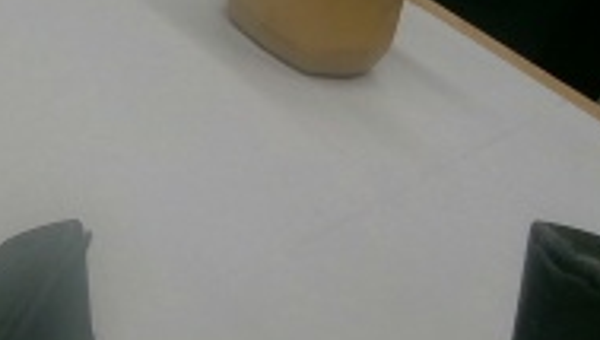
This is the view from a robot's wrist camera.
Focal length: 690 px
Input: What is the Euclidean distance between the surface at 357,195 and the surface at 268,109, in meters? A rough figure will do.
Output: about 0.06 m
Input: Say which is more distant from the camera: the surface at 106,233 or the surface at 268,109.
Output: the surface at 268,109
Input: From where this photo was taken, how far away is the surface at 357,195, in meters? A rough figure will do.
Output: about 0.26 m
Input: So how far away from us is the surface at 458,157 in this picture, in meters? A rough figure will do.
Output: about 0.32 m
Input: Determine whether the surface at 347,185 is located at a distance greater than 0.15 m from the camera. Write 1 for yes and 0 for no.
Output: 1
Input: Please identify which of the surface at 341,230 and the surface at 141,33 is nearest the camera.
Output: the surface at 341,230
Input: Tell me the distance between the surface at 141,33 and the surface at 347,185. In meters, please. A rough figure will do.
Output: about 0.11 m
